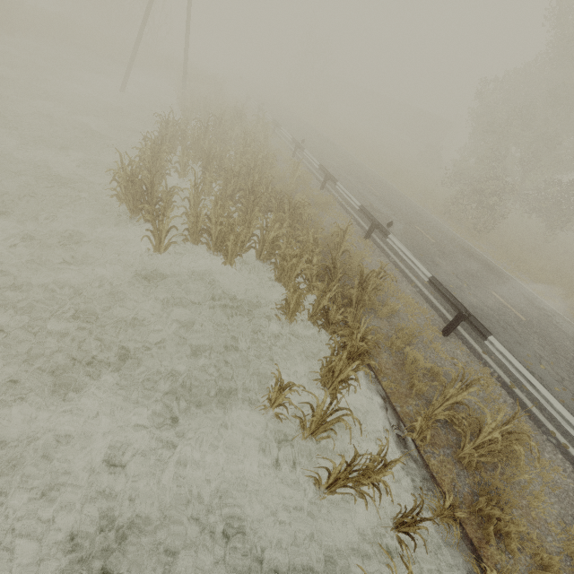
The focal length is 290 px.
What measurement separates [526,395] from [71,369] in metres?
10.1

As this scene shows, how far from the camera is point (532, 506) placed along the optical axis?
5.12 metres

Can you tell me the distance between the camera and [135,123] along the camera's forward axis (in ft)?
51.1

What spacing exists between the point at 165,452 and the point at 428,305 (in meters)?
8.42

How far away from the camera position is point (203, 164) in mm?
11016

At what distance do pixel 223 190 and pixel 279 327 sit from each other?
18.7 ft

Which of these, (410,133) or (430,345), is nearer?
(430,345)

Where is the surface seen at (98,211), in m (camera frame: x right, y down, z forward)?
(-5.72, -2.30, 8.70)

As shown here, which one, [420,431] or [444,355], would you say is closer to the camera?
[420,431]

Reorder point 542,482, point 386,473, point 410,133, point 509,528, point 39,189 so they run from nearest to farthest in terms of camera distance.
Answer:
point 386,473
point 509,528
point 542,482
point 39,189
point 410,133

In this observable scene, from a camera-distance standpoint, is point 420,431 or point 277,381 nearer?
point 277,381

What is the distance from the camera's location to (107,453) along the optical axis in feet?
14.1

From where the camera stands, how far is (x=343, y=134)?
31578 mm

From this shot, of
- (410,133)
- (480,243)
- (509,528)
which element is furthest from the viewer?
(410,133)

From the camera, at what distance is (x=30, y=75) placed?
53.0 ft

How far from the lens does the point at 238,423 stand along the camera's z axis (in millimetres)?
5223

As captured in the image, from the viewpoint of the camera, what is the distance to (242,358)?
6.32 m

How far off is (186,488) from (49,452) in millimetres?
1999

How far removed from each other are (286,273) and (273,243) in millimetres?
1237

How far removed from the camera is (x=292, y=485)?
15.5 ft

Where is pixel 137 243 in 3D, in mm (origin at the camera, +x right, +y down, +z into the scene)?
(-4232, -1233, 8133)

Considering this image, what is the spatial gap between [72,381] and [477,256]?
1668cm
